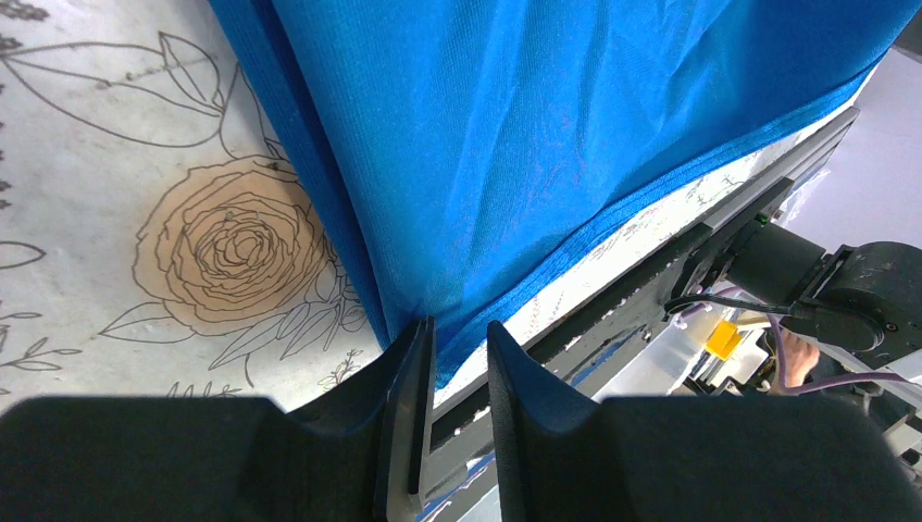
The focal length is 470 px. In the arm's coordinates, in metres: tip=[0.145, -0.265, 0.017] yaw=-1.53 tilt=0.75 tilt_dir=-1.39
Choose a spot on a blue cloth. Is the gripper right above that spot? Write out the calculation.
Blue cloth: pixel (490, 122)
Where the gripper would land: (444, 314)
Error right in the picture ≈ 0.018 m
Error up in the picture ≈ 0.060 m
Picture right, in the arm's axes = (cos(yaw), sin(yaw)) = (cos(-1.53), sin(-1.53)) = (0.041, -0.999)
Picture up, in the arm's axes = (-sin(yaw), cos(yaw)) = (0.999, 0.041)
Move = error right × picture right + error up × picture up = 0.018 × (0.041, -0.999) + 0.060 × (0.999, 0.041) = (0.061, -0.016) m
New position = tip + move = (0.145, -0.265) + (0.061, -0.016) = (0.206, -0.281) m
Distance to move = √(0.061² + (-0.016)²) = 0.063 m
Lined up (within 0.02 m)? 0.063 ≥ 0.02, so no
